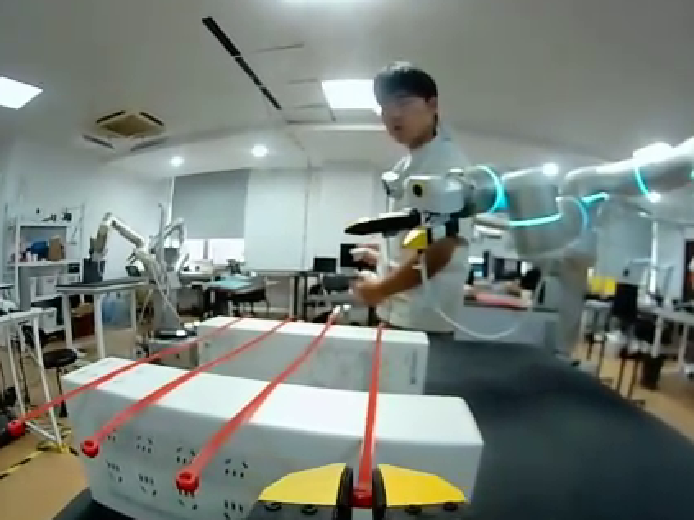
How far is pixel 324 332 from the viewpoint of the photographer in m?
0.385

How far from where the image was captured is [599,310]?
2402mm

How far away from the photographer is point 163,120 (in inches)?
136.22

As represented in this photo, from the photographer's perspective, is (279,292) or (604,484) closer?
(604,484)

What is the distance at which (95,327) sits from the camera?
7.632ft

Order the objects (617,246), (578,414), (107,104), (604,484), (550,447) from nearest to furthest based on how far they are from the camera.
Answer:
(604,484) → (550,447) → (578,414) → (107,104) → (617,246)

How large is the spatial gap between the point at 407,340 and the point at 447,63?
9.117 ft

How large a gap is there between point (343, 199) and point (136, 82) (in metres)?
3.474

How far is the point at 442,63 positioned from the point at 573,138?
2080mm

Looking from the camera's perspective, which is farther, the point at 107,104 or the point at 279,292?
the point at 279,292

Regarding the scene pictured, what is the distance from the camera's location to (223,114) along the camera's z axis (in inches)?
139.61

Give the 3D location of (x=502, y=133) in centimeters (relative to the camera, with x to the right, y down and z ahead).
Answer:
(180.5, -157.6, 367.4)

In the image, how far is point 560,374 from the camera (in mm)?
565

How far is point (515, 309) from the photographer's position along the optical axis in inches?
68.16

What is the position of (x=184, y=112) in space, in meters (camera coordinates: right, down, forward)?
(-1.799, -1.710, 3.343)

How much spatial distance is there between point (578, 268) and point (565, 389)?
6.931 feet

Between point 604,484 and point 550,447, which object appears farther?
point 550,447

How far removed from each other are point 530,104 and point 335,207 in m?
3.251

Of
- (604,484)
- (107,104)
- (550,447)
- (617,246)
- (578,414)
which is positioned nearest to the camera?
(604,484)

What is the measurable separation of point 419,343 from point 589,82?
305.0 cm

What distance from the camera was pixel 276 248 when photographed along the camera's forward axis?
5491mm

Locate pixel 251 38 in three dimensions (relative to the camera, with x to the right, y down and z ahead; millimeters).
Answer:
(-725, -1706, 2177)

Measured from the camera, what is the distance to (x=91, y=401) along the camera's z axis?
17.0 centimetres
